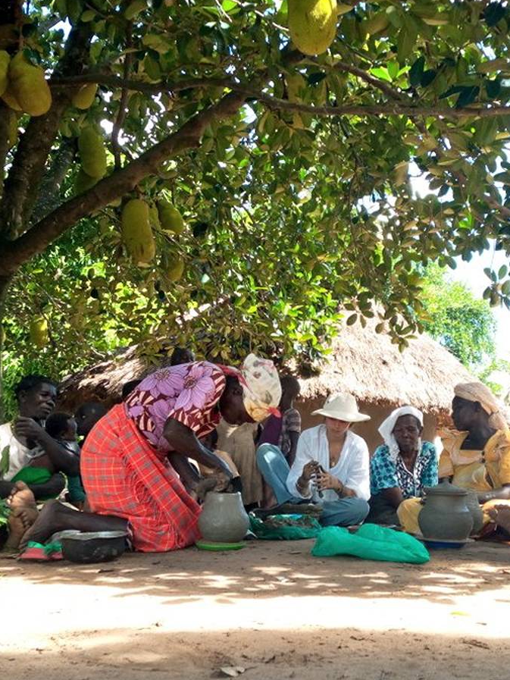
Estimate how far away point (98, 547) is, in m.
4.422
